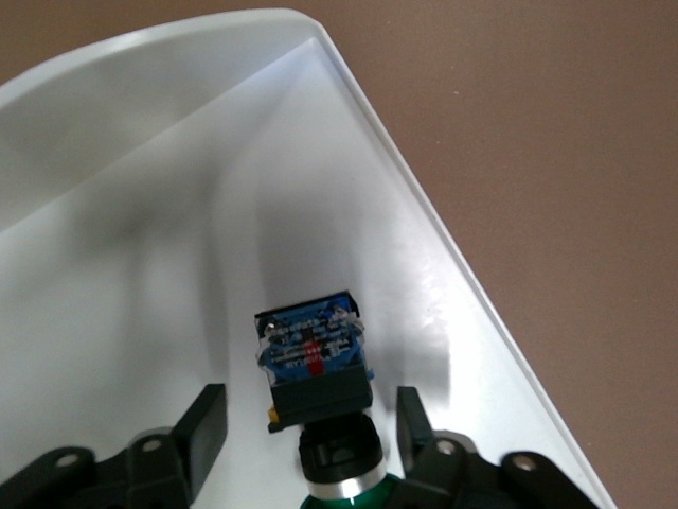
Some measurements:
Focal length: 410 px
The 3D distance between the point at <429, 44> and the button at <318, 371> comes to 20 cm.
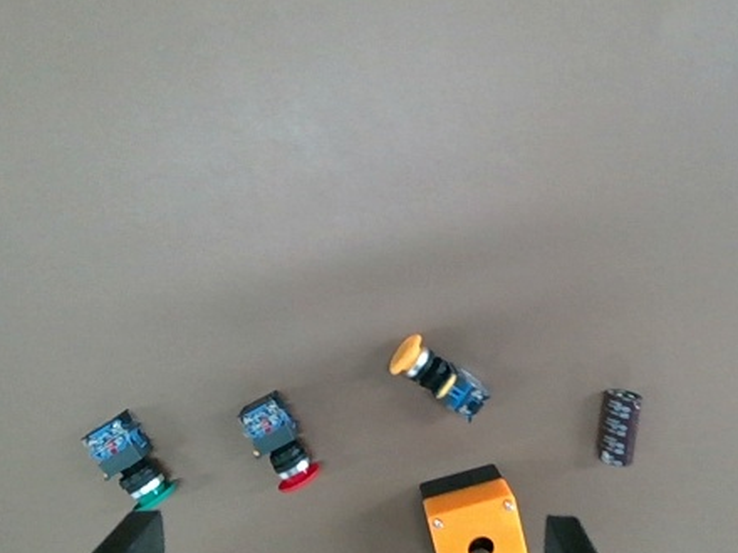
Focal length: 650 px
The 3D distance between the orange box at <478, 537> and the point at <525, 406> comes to 12 cm.
